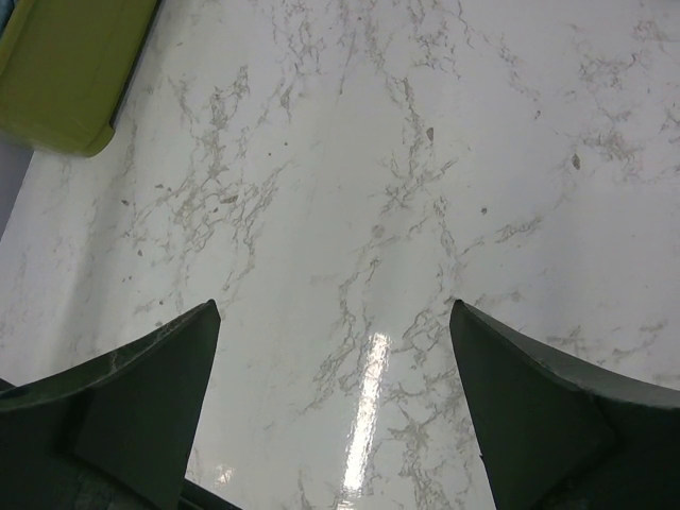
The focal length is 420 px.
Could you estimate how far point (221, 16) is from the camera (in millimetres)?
582

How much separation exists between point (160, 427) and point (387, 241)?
0.305m

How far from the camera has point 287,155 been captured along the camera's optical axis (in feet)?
1.528

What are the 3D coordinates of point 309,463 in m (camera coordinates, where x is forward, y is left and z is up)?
(0.368, 0.025, -0.185)

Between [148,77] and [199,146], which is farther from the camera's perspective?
[148,77]

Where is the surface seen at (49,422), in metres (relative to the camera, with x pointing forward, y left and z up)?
(0.064, 0.045, -0.026)

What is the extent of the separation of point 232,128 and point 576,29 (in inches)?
14.84

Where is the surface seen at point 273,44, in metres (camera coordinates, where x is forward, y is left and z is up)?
(0.521, 0.081, 0.268)

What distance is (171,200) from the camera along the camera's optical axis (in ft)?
1.740

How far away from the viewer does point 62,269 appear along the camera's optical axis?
1.959ft

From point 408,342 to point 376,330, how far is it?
31 millimetres

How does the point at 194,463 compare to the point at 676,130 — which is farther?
the point at 194,463

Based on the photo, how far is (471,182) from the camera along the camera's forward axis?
0.367 m

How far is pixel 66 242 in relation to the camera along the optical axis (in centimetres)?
60.7

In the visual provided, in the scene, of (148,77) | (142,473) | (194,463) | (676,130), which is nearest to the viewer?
(142,473)

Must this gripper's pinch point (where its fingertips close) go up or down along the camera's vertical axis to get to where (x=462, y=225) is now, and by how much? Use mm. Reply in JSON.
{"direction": "up", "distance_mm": 47}

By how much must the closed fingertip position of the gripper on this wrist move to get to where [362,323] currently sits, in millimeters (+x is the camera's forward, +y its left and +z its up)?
(229, -24, -41)

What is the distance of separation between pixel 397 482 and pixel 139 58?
68.2 cm

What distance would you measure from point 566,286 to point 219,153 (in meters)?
0.407

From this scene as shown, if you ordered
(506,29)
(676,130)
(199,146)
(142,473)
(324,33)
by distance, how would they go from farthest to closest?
(199,146) > (324,33) > (506,29) > (676,130) > (142,473)

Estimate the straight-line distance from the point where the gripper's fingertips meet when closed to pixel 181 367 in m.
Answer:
0.055

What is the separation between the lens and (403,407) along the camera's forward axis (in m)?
0.345

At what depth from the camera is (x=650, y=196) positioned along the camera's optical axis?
0.306 meters

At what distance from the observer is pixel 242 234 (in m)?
0.465

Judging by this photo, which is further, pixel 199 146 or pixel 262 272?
pixel 199 146

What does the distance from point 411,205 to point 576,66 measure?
182 mm

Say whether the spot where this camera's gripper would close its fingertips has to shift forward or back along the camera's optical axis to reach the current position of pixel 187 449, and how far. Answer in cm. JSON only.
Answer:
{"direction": "back", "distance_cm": 2.9}
